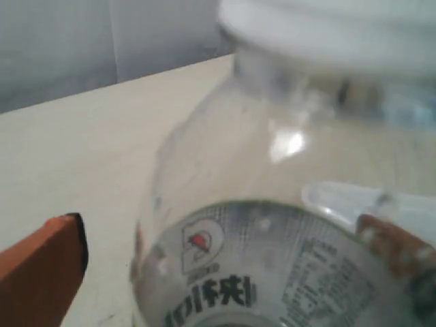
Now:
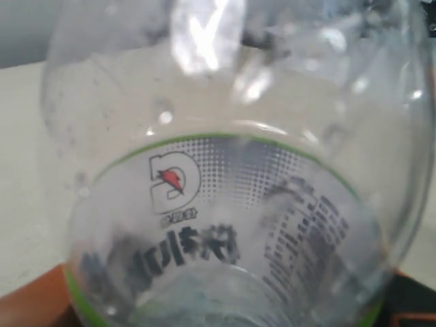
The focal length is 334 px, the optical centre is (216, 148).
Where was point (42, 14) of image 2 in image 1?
[206, 19]
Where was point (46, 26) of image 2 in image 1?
[207, 29]
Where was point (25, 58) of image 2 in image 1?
[190, 56]
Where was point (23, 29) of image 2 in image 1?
[192, 32]
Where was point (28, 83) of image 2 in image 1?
[204, 76]
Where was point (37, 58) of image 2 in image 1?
[197, 56]
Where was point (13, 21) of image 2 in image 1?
[186, 25]
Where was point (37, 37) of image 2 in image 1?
[200, 38]
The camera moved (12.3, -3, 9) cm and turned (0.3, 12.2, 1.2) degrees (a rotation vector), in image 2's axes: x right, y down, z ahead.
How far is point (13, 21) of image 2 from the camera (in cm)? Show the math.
Same point in image 1: (186, 25)
Lens distortion: small
Without the rotation = (186, 25) rotated by (-0.3, -12.2, -1.2) degrees = (109, 23)
Shift in x = 109 - 13 = 96 px
Pixels from centre = 109 - 216 = -107 px
Depth = (focal length * move right - pixels from centre * move ahead) / shift = (334 * 12.3 - (-107) * 9) / 96 = (4108.2 - (-963)) / 96 = 5071.2 / 96 = 52.8 cm
